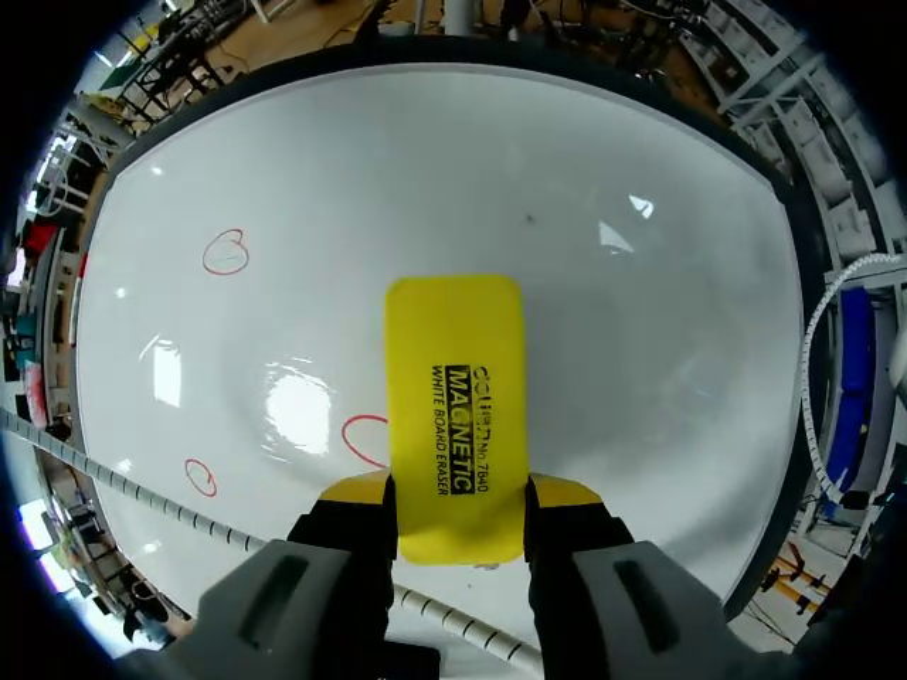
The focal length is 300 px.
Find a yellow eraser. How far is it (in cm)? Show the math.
Position in the image: (455, 347)
Endpoints: (390, 421), (525, 417)
Span in the image = √((525 - 390)² + (421 - 417)²) = 135 px
Real span ≈ 4.1 cm
Distance = focal length × real span / span in the image = 300 × 4.1 / 135 = 9.1 cm
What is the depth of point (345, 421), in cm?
13.9
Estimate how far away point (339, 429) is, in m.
0.139
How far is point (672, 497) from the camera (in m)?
0.140
